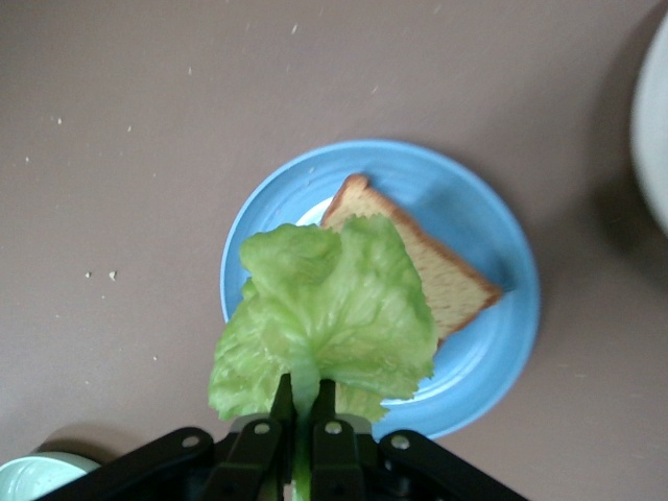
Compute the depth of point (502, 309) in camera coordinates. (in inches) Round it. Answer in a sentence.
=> From the viewpoint of this photo, point (502, 309) is 10 in away.
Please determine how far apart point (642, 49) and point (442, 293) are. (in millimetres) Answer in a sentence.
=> A string stretched from point (642, 49) to point (442, 293) would measure 168 mm.
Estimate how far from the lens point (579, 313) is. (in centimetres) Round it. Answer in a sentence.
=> Looking through the camera, point (579, 313) is about 25 cm away.
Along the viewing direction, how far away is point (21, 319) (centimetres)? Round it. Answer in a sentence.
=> In camera coordinates, point (21, 319) has a depth of 37 cm.
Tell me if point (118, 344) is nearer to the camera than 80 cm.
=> yes
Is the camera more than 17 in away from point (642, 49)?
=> no
